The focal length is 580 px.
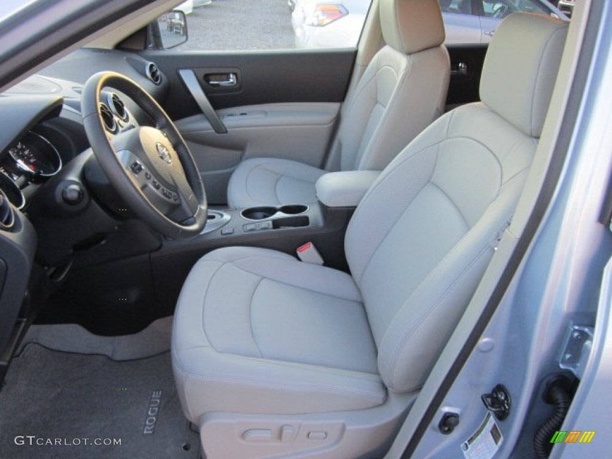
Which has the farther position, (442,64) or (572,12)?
(442,64)

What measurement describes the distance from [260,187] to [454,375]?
1.38 meters

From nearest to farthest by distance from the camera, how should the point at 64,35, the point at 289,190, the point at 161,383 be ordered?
1. the point at 64,35
2. the point at 161,383
3. the point at 289,190

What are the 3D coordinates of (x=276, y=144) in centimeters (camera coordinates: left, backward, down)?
(14, -264, -39)

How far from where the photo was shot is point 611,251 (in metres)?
0.84

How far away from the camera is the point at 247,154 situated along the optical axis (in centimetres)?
265

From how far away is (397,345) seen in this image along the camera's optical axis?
1115 millimetres

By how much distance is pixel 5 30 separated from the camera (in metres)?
0.73

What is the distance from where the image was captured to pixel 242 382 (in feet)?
3.80

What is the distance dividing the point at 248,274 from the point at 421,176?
51 centimetres

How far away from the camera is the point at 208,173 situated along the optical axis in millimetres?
2648

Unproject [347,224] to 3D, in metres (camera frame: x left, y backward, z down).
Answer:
(-0.13, -1.76, -0.02)

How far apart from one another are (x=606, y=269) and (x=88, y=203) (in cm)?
114

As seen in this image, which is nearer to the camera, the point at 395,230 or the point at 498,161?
the point at 498,161

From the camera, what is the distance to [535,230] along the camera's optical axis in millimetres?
874

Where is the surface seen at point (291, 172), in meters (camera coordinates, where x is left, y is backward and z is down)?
(0.06, -2.44, -0.24)

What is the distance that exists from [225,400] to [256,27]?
5893mm

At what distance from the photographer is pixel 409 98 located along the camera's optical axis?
6.32 ft

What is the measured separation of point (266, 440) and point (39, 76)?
1502 mm

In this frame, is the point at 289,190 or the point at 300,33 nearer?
the point at 289,190

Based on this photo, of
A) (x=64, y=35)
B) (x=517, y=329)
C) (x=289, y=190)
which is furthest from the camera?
(x=289, y=190)

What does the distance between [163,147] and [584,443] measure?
117 cm

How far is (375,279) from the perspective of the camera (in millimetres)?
1415
